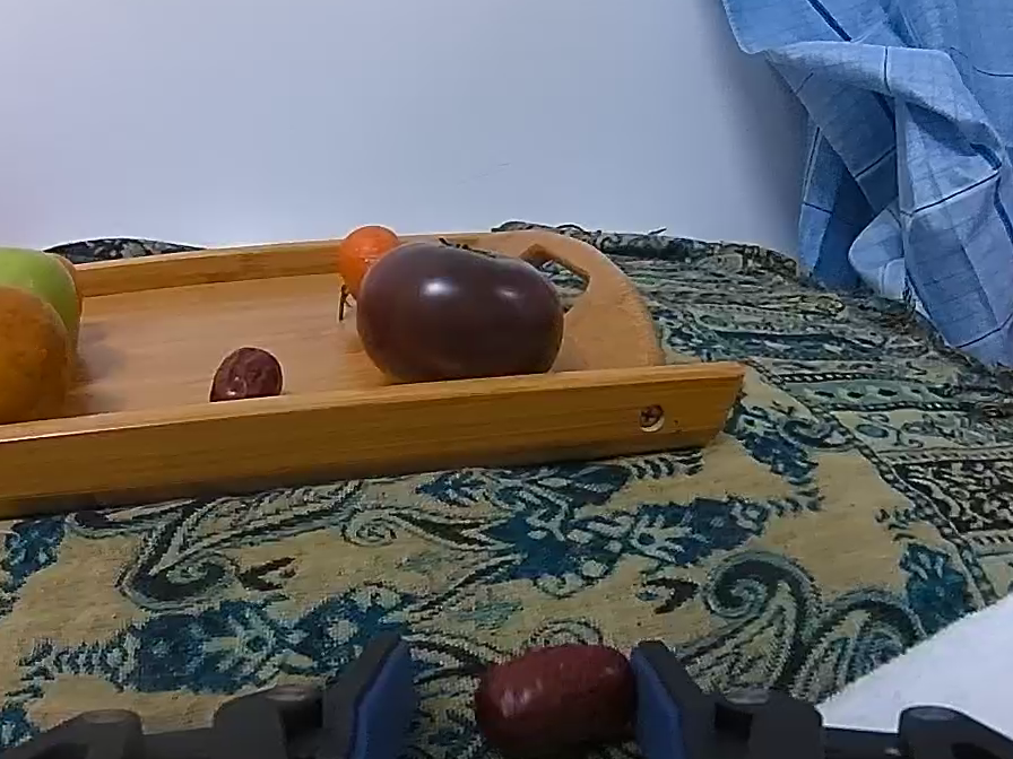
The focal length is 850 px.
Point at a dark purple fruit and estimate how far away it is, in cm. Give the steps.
Position in the image: (440, 313)
Edge pixels: (356, 311), (562, 311)
Size in pixels = 562 − 356 = 206 px
Physical size ≈ 6.4 cm
Depth = focal length × physical size / size in pixels = 850 × 6.4 / 206 = 26.4 cm
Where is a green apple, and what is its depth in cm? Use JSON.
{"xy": [6, 262], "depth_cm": 26.5}
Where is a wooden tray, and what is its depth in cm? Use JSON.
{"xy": [590, 410], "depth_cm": 25.1}
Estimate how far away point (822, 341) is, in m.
0.406
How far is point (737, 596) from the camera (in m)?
0.202
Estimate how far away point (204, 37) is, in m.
0.655
